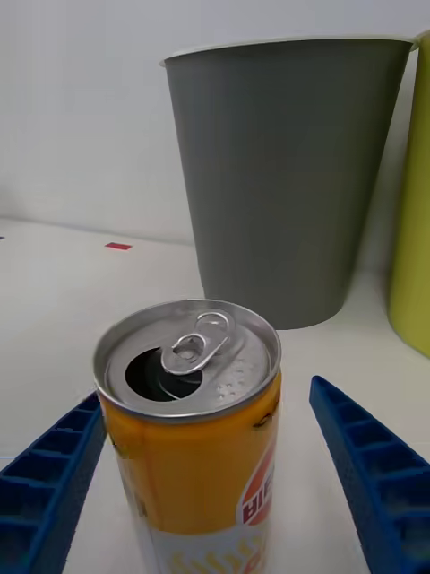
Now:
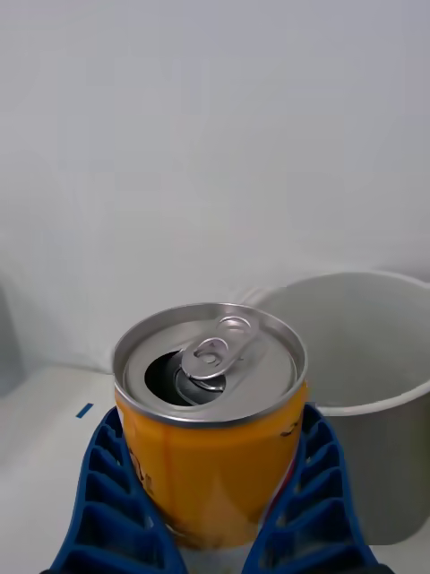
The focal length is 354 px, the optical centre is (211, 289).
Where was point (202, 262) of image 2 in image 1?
[159, 57]
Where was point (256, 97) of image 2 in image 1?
out of view
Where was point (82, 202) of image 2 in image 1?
out of view
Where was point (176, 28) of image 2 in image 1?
out of view
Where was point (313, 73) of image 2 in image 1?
out of view
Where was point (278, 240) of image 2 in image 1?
[243, 27]
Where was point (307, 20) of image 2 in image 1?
out of view
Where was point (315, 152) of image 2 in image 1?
out of view
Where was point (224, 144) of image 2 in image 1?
out of view
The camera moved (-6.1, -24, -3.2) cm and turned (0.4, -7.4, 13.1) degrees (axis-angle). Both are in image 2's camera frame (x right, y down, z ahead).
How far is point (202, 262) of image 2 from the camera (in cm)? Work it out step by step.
Same point in image 1: (159, 57)
Lens distortion: too large to triangulate
Estimated depth: about 48.9 cm
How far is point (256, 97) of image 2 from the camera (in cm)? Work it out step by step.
Same point in image 1: out of view, so can't triangulate
Estimated depth: about 36.0 cm
